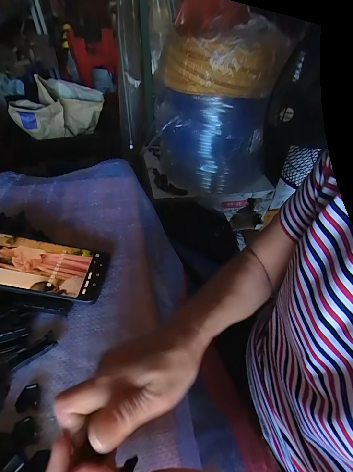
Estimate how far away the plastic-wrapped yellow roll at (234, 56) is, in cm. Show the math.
Edge pixels: (162, 50), (287, 59)
Actual span ≈ 34.8 cm
Span in pixels = √((287 - 162)² + (59 - 50)²) = 125 px
Focal length ≈ 270 px
Distance = focal length × actual span / span in pixels = 270 × 34.8 / 125 = 75.2 cm
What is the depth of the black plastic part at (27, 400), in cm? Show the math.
Edge pixels: (38, 383), (17, 412)
Actual span ≈ 3.5 cm
Span in pixels = √((38 - 17)² + (412 - 383)²) = 36 px
Distance = focal length × actual span / span in pixels = 270 × 3.5 / 36 = 26.2 cm
